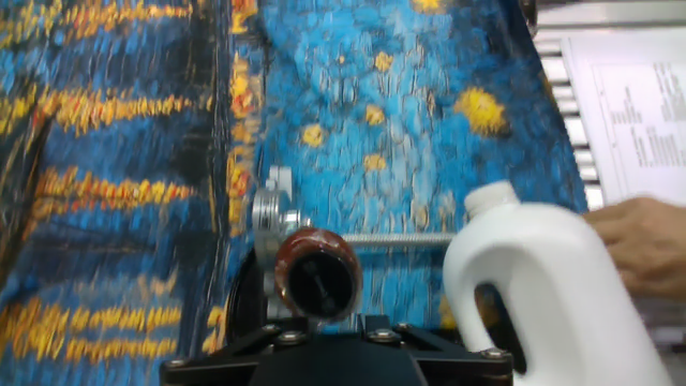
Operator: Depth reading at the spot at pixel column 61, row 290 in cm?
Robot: The camera is separated from the spot at pixel column 61, row 290 by 48.0 cm.
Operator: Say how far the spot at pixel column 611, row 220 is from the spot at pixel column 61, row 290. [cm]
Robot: The spot at pixel column 611, row 220 and the spot at pixel column 61, row 290 sit about 51.6 cm from each other.
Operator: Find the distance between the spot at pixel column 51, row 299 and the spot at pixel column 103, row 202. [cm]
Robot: The real-world distance between the spot at pixel column 51, row 299 and the spot at pixel column 103, row 202 is approximately 10.7 cm.
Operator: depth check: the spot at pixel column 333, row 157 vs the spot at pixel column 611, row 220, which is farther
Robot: For the spot at pixel column 333, row 157 versus the spot at pixel column 611, row 220, the deeper object is the spot at pixel column 333, row 157.
